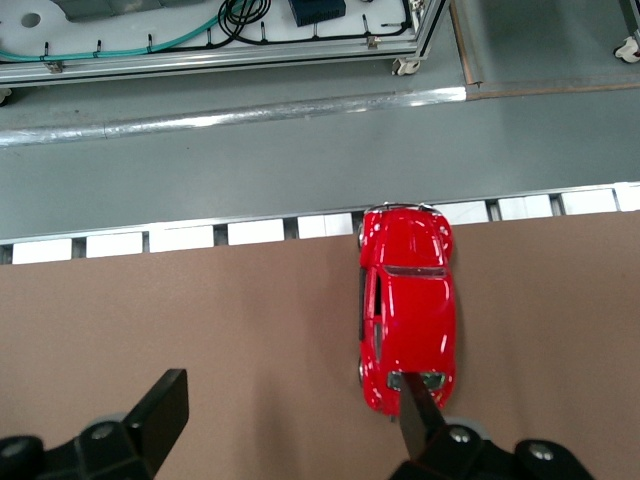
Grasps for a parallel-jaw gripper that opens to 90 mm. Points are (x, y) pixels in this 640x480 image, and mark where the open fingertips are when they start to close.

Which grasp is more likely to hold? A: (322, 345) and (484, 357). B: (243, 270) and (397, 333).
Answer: A

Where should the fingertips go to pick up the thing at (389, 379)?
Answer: [[341, 305], [461, 310]]

